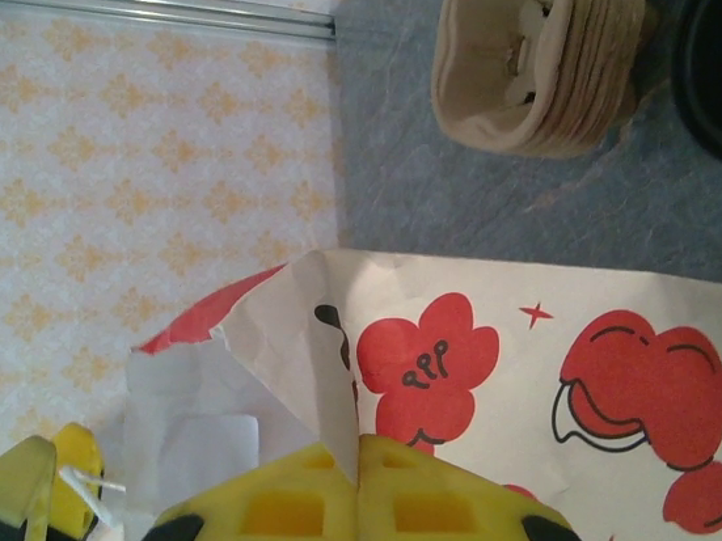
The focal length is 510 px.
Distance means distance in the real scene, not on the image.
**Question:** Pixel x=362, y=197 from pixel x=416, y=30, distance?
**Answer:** That's roughly 21.5 centimetres.

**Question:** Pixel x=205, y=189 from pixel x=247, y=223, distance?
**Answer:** That's roughly 7.5 centimetres.

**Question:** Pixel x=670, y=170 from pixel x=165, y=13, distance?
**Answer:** That's roughly 66.2 centimetres.

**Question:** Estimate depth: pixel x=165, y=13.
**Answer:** Roughly 68.2 centimetres from the viewpoint.

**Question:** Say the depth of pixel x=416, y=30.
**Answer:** It's about 50.6 centimetres away.

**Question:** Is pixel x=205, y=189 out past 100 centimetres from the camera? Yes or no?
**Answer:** No

